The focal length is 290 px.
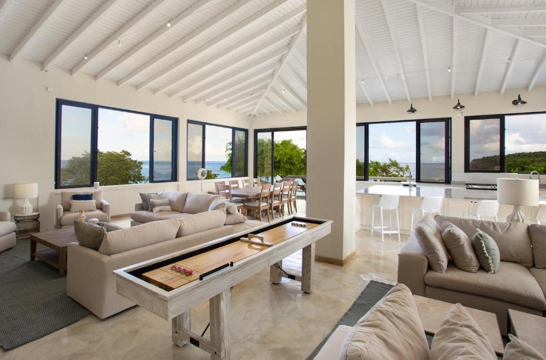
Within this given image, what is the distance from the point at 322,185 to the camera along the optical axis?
4.21m

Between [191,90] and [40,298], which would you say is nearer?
[40,298]

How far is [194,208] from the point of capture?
555cm

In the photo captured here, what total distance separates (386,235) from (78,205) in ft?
20.0

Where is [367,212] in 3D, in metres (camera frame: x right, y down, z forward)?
(1.96, 0.67, 6.03)

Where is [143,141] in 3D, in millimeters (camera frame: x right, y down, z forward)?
(-3684, -1104, 8219)

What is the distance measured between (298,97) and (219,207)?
654 cm

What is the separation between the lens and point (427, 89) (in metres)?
8.17

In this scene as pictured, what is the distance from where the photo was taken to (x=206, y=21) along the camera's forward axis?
550 cm

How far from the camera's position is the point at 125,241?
9.02 ft

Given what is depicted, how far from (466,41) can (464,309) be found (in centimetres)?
661

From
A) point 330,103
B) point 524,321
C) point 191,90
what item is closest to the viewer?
point 524,321

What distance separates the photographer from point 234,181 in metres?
8.88

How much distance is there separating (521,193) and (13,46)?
8.30 metres

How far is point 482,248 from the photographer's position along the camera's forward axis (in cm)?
271

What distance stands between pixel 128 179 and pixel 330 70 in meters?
6.17

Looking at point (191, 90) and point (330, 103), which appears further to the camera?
point (191, 90)

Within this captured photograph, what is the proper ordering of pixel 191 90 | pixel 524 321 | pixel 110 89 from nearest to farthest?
pixel 524 321, pixel 110 89, pixel 191 90

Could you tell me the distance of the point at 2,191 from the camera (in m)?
5.43

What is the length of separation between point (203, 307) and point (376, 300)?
1.78 meters

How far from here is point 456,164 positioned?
8148 mm

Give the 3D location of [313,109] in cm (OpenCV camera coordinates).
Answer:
(59, -104, 427)

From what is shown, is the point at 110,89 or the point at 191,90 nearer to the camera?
the point at 110,89
